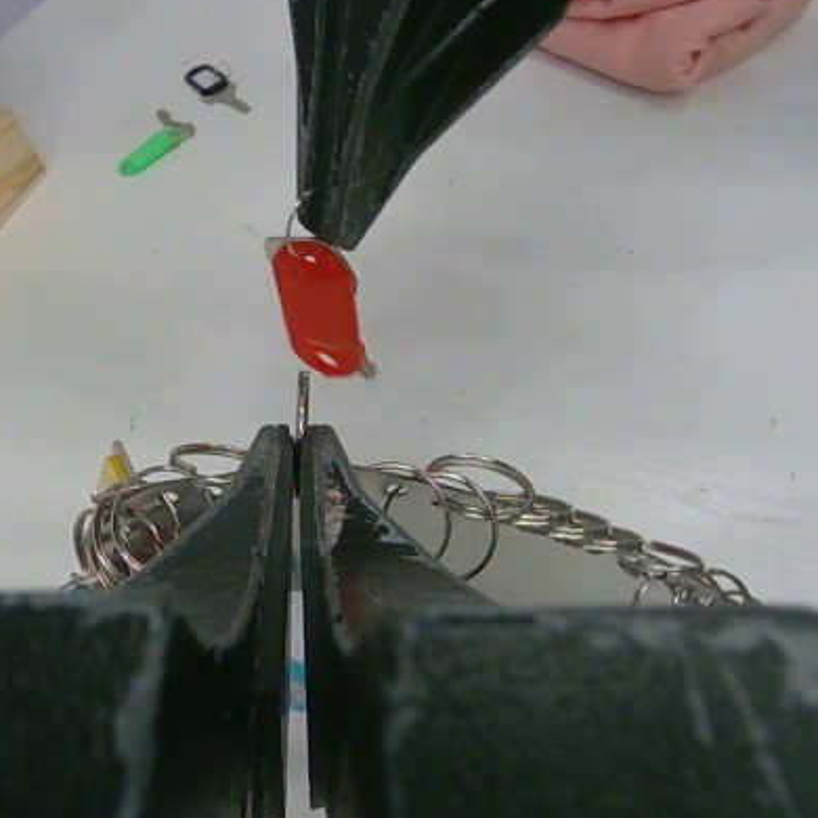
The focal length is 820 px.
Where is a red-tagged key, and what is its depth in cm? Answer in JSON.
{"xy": [313, 275], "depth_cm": 18.5}
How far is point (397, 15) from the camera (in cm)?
15.5
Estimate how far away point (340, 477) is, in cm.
11.6
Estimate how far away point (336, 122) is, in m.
0.17
